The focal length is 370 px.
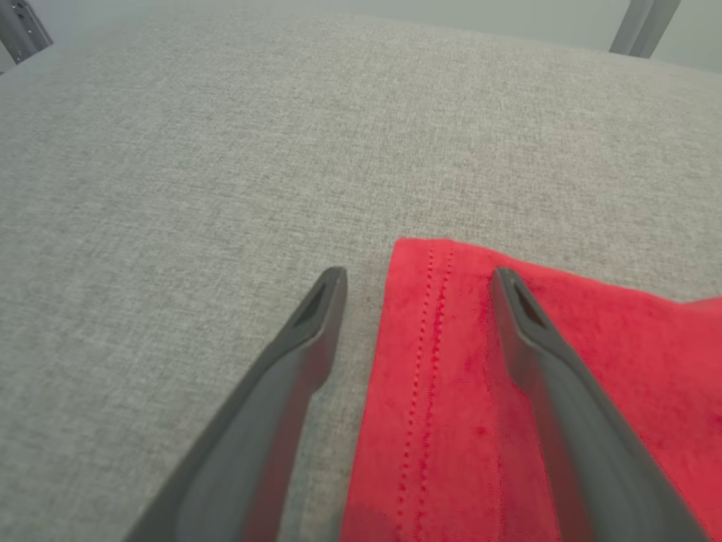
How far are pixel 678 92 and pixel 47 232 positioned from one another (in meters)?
0.32

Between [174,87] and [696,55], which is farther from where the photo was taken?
[696,55]

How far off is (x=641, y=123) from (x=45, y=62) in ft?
1.13

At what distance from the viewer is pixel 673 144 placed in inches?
5.96

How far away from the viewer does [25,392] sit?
10.9 centimetres

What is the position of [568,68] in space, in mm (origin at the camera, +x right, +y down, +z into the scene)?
(126, -124, 202)

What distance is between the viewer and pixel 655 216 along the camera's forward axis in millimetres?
127

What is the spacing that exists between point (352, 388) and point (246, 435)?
0.137 ft

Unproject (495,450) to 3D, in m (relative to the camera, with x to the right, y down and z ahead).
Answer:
(0.034, 0.045, 0.089)

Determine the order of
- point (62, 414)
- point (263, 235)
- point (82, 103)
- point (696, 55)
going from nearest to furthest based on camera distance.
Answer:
point (62, 414)
point (263, 235)
point (82, 103)
point (696, 55)

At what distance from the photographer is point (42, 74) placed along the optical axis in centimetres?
22.3

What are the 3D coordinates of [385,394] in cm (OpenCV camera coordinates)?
(0.7, 3.3, 9.9)

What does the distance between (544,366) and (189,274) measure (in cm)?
10.9

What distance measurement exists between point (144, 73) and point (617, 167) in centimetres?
24.6

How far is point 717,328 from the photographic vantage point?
0.312 ft

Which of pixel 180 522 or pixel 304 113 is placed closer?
pixel 180 522

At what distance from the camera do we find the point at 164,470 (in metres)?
0.10

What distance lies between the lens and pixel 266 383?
0.07 meters

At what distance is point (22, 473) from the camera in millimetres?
98

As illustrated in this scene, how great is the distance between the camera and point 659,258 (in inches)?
4.57

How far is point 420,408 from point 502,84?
0.18 meters

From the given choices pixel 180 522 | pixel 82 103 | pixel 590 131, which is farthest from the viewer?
pixel 82 103

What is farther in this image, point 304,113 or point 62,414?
point 304,113
